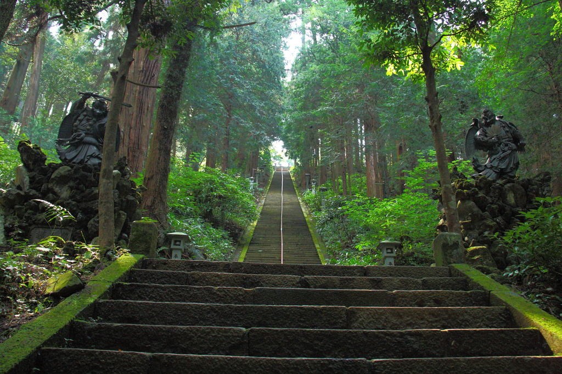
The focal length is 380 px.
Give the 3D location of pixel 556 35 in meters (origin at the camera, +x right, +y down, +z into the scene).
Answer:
(8.14, -4.47, 11.36)

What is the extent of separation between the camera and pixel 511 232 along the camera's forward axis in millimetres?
5047

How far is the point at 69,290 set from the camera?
3.89 metres

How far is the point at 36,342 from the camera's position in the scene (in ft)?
9.83

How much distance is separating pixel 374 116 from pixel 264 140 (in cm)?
823

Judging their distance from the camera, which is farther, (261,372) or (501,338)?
(501,338)

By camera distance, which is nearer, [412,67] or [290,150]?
[412,67]

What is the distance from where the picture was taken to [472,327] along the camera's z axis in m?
3.86

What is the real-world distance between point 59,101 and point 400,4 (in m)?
28.7

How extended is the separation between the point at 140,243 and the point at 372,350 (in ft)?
11.6

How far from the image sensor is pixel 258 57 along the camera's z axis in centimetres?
2220

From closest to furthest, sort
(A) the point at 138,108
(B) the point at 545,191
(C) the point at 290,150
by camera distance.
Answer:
1. (B) the point at 545,191
2. (A) the point at 138,108
3. (C) the point at 290,150

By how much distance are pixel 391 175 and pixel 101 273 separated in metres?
20.9

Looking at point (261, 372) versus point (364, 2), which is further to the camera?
point (364, 2)

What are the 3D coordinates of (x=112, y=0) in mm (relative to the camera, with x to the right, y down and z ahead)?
(-2982, -3292, 6789)

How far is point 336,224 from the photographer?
14406mm

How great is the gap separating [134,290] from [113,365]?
1.42 metres

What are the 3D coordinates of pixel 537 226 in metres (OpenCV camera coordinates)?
(3.17, 0.49, 4.76)

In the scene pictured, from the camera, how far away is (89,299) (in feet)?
12.6

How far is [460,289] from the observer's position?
4746 millimetres

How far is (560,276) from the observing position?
438cm

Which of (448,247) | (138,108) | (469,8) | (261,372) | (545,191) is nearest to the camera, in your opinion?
(261,372)

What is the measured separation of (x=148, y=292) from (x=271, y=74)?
21.0 m
